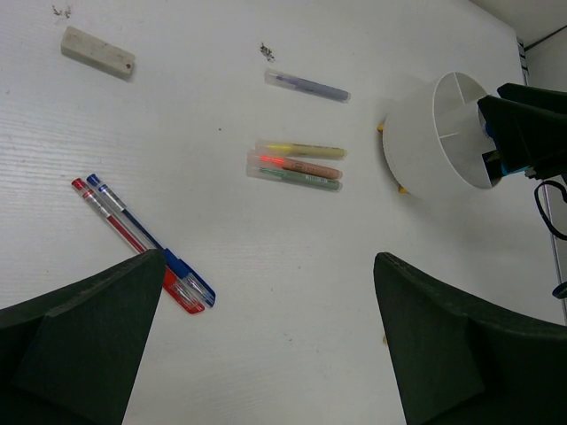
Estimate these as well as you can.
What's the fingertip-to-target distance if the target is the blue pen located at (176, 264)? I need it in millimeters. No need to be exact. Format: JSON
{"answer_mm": 169}
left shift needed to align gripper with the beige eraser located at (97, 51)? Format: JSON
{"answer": true}
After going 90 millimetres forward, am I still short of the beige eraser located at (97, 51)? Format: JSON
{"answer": true}
